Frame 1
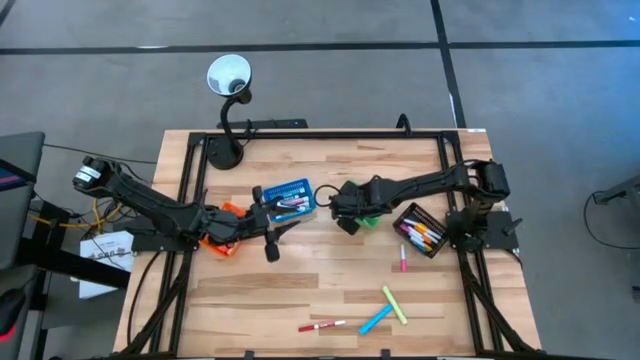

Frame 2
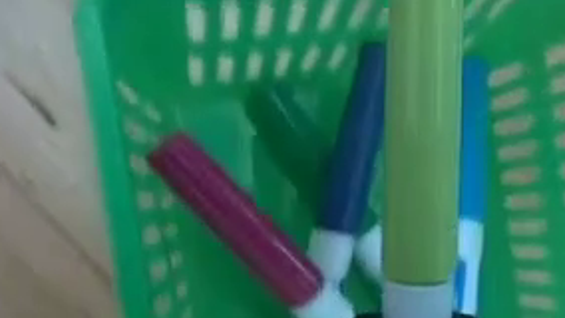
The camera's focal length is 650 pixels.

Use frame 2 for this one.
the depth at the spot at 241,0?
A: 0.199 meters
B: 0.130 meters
B
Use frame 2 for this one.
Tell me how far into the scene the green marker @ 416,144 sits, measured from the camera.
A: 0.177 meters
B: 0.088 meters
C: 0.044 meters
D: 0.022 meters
B
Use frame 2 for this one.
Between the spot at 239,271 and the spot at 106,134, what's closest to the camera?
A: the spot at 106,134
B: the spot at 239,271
A
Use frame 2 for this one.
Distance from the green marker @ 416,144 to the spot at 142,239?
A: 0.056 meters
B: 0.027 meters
A
